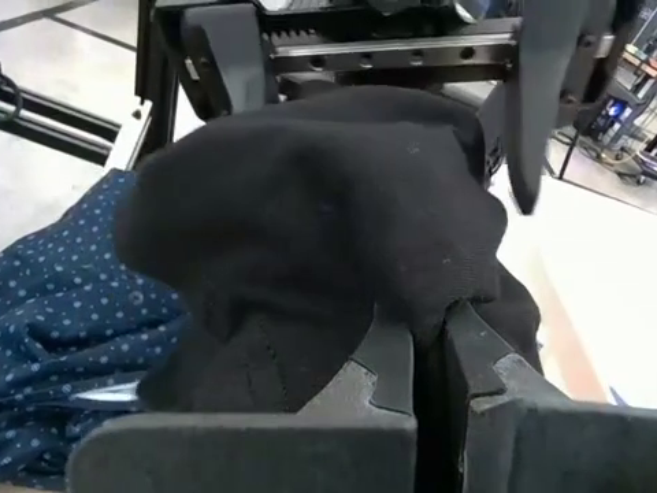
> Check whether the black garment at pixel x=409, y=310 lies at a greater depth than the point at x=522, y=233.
No
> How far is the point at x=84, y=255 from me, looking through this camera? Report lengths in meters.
Approximately 0.379 m
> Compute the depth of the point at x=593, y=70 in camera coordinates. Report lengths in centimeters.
Approximately 16.9 cm
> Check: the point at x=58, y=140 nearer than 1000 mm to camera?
Yes
